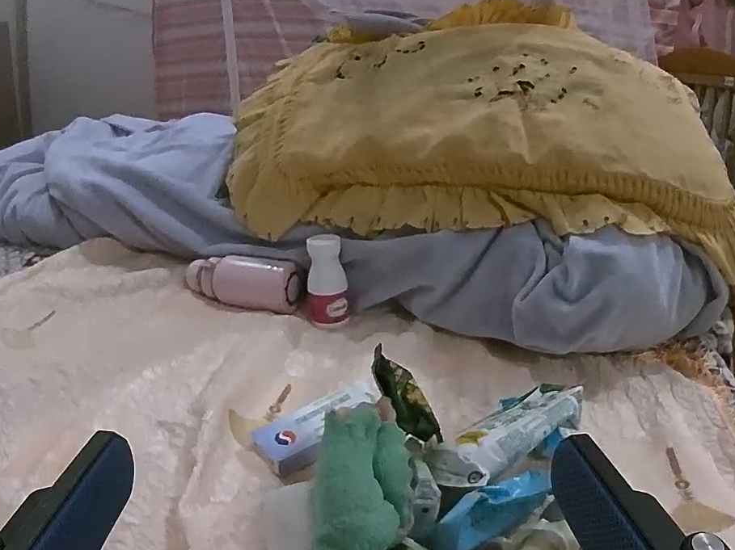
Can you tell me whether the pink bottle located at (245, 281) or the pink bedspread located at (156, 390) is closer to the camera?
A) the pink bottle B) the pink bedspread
B)
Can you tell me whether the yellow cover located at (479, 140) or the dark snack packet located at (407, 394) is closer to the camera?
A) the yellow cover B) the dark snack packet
B)
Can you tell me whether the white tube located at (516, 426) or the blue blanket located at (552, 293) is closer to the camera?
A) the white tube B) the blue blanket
A)
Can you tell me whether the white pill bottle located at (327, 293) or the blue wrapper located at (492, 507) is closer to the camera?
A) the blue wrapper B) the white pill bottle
A)
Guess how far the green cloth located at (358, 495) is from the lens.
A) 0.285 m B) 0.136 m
A)
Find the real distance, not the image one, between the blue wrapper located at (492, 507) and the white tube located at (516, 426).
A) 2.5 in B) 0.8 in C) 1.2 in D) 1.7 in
A)
